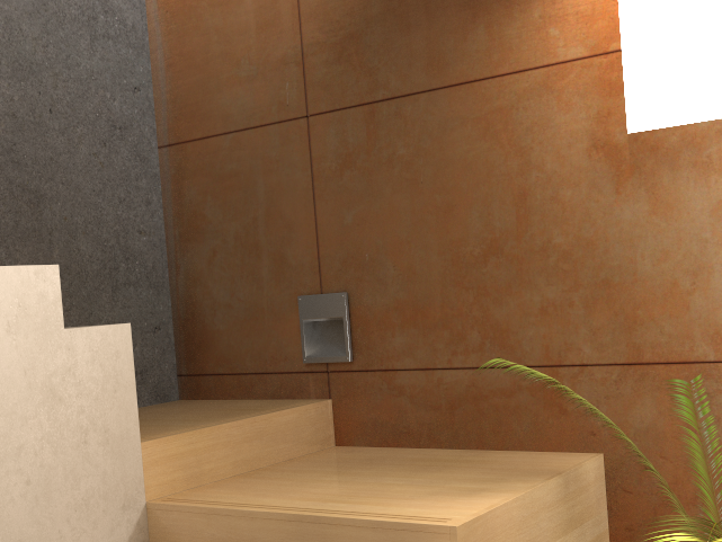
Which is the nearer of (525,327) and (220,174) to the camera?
(525,327)

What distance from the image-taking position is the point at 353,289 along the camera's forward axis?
3.72 m

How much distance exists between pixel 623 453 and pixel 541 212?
2.68 feet

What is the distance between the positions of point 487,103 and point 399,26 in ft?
1.49

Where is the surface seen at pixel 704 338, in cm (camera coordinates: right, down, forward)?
(103, 20, 303)

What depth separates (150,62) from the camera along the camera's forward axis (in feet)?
14.0

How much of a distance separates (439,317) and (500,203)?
45 cm

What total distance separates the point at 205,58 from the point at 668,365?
219cm

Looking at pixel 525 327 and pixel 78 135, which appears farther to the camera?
pixel 78 135

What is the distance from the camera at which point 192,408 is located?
3.84 metres

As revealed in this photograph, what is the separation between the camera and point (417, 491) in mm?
2812

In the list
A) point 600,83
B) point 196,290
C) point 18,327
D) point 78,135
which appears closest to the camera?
point 18,327

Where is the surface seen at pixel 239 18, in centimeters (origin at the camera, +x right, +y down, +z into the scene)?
(-48, -99, 398)

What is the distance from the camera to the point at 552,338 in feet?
10.8

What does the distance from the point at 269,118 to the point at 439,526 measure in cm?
202

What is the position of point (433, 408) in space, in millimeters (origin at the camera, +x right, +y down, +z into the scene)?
(256, 489, 3543)

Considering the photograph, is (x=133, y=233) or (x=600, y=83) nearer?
(x=600, y=83)

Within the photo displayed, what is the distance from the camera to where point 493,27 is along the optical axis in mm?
3386

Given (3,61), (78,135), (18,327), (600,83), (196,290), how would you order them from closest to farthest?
(18,327), (600,83), (3,61), (78,135), (196,290)

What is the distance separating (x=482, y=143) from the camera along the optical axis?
11.2 ft

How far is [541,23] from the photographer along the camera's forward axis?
3294 millimetres

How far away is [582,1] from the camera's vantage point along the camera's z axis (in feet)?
10.5

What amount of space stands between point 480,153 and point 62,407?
1611mm
